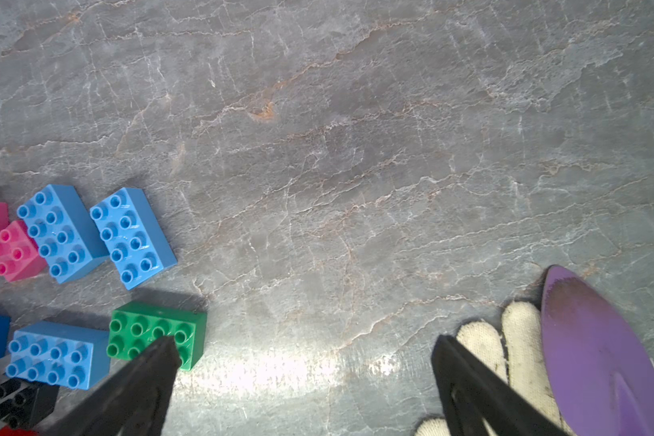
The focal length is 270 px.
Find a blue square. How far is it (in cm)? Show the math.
Position in the image: (133, 237)
Edge pixels: (112, 195), (152, 276)
Size in the image = √((152 - 112)² + (276 - 195)²) = 90 px
True size ≈ 6.3 cm
Depth = focal length · true size / size in the image = 270 · 6.3 / 90 = 18.9 cm
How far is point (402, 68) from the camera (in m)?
0.204
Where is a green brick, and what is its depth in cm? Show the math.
Position in the image: (141, 322)
Edge pixels: (109, 327), (203, 343)
Size in the image = √((203 - 109)² + (343 - 327)²) = 95 px
True size ≈ 6.7 cm
Depth = focal length · true size / size in the image = 270 · 6.7 / 95 = 19.0 cm
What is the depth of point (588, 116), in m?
0.194
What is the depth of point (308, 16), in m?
0.210
